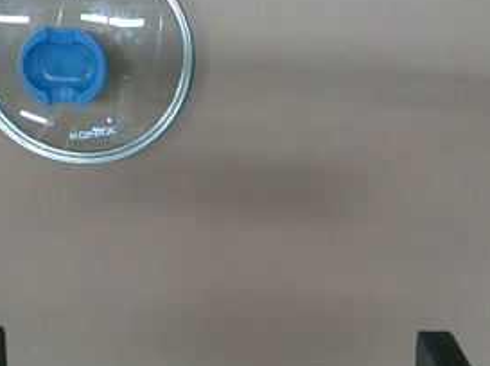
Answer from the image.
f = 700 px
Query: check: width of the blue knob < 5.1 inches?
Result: Yes.
